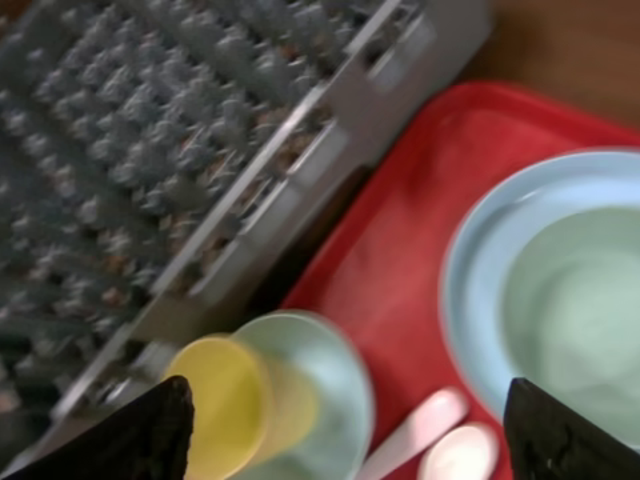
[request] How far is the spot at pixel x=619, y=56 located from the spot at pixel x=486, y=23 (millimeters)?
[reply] 99 mm
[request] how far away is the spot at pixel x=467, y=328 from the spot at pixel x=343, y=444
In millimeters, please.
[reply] 108 mm
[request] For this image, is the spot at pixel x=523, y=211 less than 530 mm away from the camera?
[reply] Yes
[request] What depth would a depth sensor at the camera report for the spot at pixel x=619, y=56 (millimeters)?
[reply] 292 mm
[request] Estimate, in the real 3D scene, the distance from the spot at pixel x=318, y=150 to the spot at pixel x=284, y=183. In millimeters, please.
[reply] 31 mm
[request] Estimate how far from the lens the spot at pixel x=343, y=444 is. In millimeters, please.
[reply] 276 mm
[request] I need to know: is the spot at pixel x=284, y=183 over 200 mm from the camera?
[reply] Yes
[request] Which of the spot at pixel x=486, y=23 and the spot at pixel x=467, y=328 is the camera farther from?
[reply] The spot at pixel x=486, y=23
